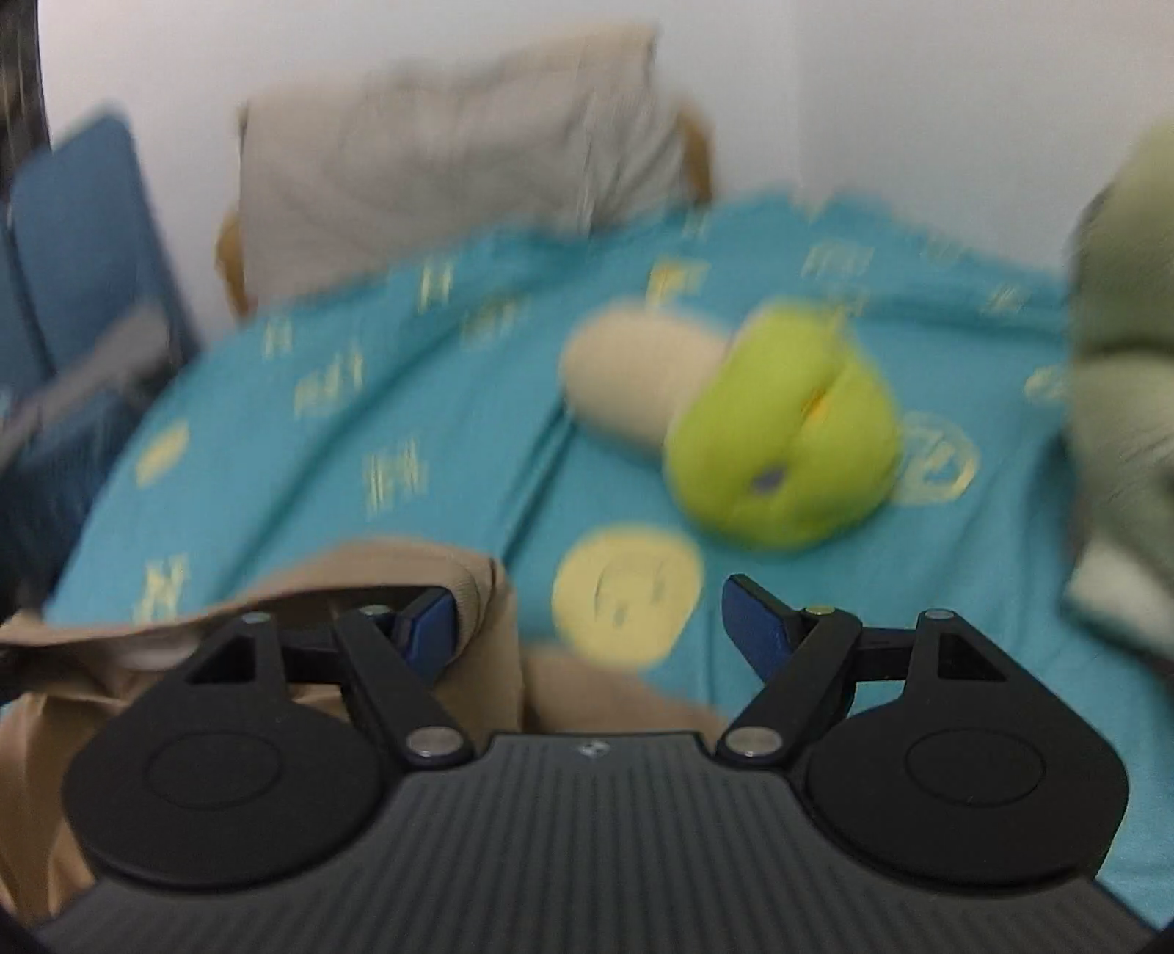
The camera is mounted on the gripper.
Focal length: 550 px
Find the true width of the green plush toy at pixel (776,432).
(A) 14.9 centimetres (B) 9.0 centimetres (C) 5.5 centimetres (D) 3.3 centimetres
B
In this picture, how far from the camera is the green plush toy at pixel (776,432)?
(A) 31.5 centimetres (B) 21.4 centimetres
B
